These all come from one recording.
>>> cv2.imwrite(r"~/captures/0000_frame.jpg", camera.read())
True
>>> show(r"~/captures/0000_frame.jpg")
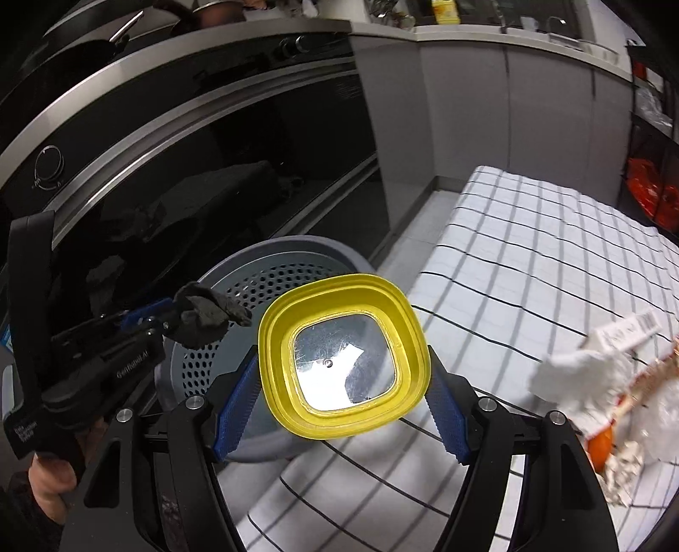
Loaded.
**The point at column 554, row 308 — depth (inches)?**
Maybe 7.6 inches.

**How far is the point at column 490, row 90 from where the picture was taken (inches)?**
Approximately 25.8 inches.

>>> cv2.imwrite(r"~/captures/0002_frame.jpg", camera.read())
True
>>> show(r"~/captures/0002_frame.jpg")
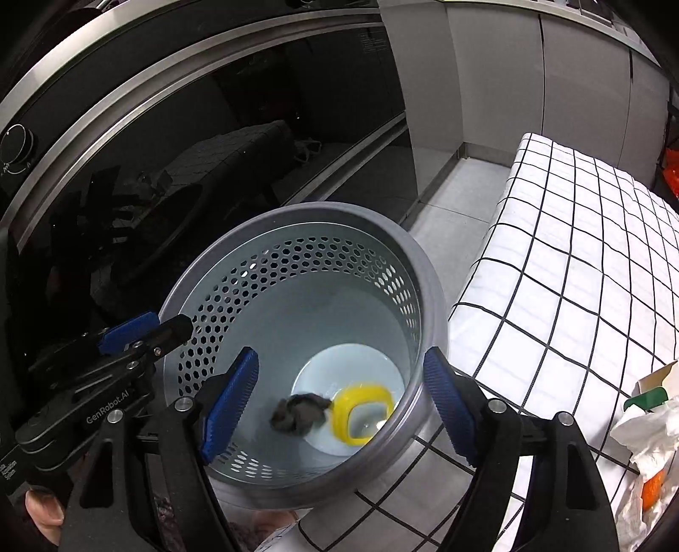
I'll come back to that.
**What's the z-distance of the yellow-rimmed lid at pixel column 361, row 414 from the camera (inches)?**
That's 13.4 inches.

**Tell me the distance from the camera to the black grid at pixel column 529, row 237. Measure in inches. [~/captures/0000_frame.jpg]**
Close to 10.3 inches.

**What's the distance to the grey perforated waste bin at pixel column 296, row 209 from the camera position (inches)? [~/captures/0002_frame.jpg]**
It's 10.0 inches away.

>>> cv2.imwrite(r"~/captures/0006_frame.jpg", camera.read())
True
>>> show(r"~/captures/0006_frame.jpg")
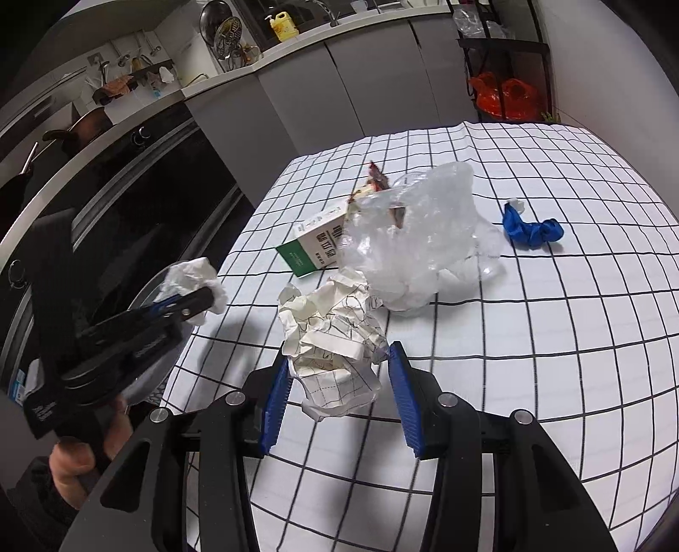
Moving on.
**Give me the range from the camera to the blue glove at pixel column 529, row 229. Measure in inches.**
About 7.3 inches from the camera.

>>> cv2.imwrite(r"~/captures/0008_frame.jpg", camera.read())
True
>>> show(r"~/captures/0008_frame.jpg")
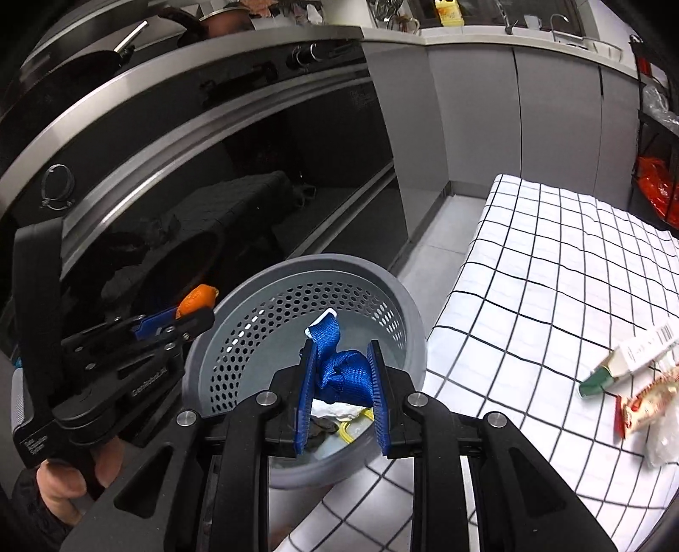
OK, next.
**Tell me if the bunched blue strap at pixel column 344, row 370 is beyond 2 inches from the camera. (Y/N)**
Y

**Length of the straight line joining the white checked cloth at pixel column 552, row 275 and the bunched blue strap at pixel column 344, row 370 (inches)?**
It comes to 10.7 inches.

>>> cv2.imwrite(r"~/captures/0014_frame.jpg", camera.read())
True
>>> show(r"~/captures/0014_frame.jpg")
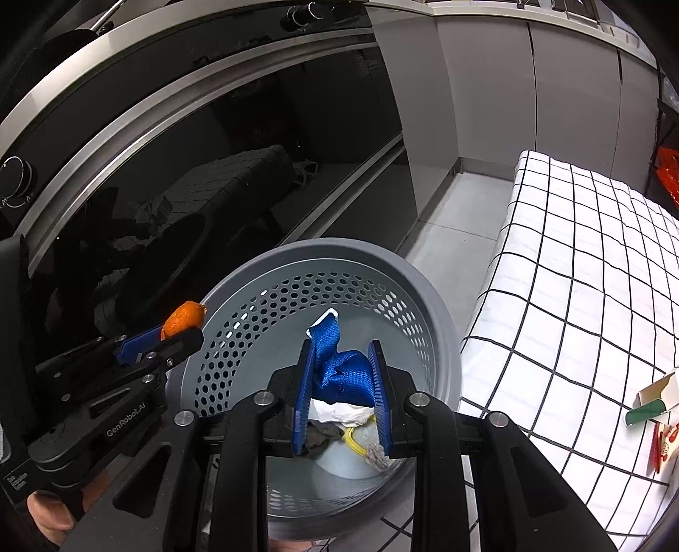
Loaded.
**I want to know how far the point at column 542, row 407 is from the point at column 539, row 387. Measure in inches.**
Best guess: 0.6 inches.

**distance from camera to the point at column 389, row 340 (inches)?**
It's roughly 11.5 inches from the lens.

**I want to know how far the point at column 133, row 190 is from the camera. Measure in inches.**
Around 8.0 inches.

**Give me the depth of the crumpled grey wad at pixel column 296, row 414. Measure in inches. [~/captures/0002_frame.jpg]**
It's about 13.4 inches away.

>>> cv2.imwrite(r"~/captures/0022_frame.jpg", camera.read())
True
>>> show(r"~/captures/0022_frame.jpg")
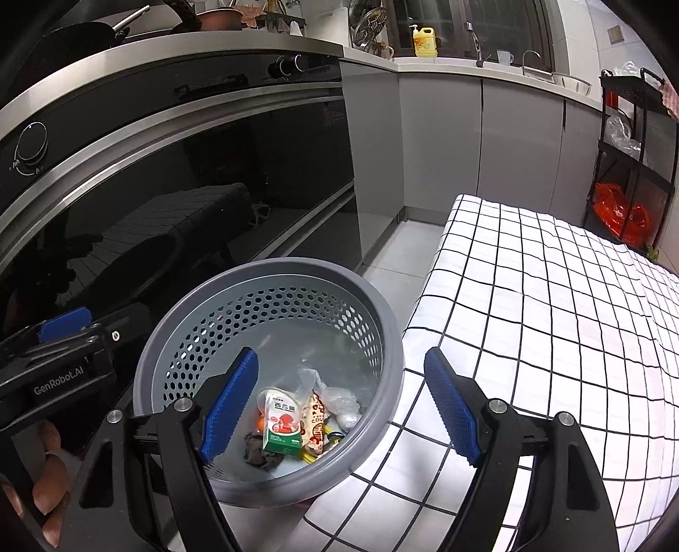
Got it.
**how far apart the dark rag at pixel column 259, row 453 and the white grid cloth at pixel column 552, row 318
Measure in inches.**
Looks like 16.5 inches.

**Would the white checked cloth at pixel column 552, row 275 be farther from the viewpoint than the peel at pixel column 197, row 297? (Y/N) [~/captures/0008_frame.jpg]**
Y

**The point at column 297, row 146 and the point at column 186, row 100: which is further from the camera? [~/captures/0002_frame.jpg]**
I think the point at column 297, row 146.

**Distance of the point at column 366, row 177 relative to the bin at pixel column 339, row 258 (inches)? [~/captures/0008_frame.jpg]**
Best guess: 14.9 inches.

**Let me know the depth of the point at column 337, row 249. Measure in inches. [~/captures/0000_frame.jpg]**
That's 11.3 inches.

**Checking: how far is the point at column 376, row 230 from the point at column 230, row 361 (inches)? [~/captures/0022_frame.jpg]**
Somewhere around 30.6 inches.

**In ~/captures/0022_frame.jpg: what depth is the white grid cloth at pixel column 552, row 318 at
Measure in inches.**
About 8.5 inches from the camera.

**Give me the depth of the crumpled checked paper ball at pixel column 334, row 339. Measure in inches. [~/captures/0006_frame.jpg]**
That's 4.0 inches.

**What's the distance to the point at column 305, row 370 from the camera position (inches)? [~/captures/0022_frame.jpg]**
About 16.2 inches from the camera.

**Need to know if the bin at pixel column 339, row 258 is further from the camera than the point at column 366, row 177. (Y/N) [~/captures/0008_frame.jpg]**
N

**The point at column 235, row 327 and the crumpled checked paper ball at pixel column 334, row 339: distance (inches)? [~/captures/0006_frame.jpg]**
About 8.2 inches.

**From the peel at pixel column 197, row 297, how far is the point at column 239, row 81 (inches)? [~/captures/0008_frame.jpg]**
I get 13.5 inches.

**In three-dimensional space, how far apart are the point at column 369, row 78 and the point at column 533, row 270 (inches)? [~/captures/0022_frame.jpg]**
Around 29.8 inches, point to point.

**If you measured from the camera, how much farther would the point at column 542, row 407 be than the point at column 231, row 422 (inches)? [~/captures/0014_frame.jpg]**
My estimate is 2.4 inches.

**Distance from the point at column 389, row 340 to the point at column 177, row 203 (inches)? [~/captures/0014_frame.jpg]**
About 11.8 inches.

